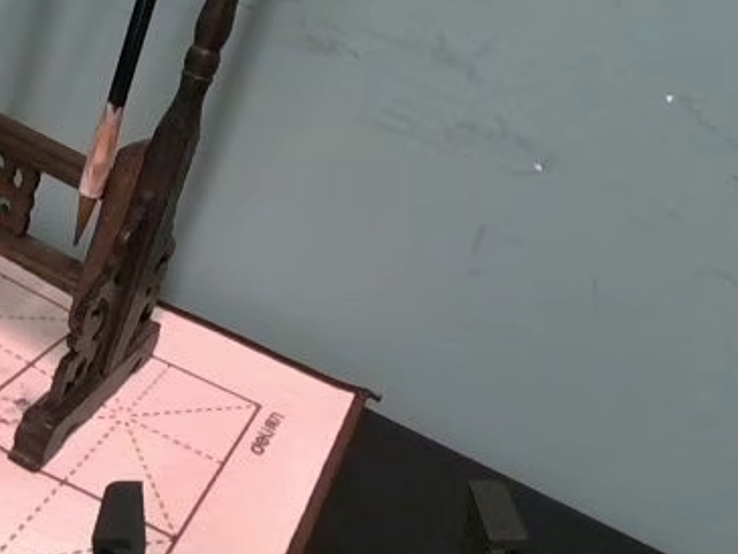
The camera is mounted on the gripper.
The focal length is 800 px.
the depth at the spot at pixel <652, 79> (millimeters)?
367 mm
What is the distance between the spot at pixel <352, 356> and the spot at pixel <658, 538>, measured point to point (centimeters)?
18.7 cm
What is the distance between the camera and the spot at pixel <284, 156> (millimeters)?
407 mm
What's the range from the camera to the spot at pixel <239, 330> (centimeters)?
44.6 cm
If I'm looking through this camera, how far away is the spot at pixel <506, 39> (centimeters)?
37.1 cm
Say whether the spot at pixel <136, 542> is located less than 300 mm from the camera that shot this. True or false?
true
